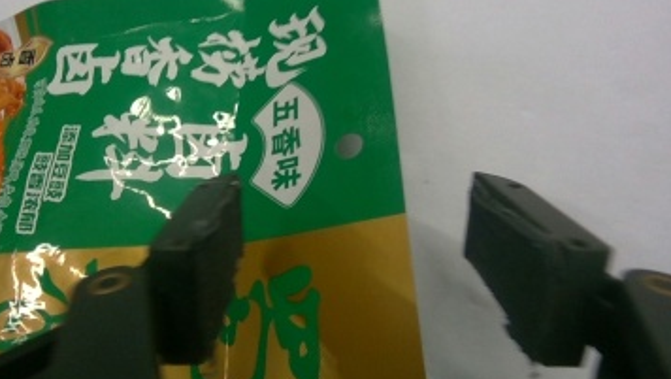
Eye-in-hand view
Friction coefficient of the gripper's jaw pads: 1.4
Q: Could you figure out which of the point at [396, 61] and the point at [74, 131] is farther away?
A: the point at [396, 61]
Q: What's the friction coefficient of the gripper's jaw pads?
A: The jaw pads have a friction coefficient of 1.4.
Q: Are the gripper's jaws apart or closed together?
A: Apart
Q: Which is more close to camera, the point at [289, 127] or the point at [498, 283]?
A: the point at [498, 283]
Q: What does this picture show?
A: A glossy green and gold food packet printed with Chinese characters lies on a plain whitish surface, with the dark jaws of a gripper in the foreground.
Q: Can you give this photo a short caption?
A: A shiny green and gold packet with Chinese writing lies near a gripper's dark jaws.
